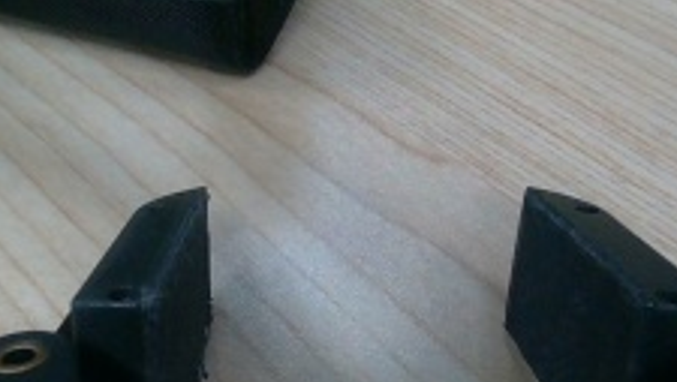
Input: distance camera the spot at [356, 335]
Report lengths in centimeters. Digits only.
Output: 10.6
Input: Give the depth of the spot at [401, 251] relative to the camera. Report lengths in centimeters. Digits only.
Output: 11.5
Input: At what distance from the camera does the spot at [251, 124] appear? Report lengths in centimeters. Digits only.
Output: 12.8
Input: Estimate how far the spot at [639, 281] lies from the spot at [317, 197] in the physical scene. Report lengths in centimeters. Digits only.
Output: 6.2
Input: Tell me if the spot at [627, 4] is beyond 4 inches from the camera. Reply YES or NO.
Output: YES
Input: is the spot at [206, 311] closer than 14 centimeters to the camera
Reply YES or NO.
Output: YES
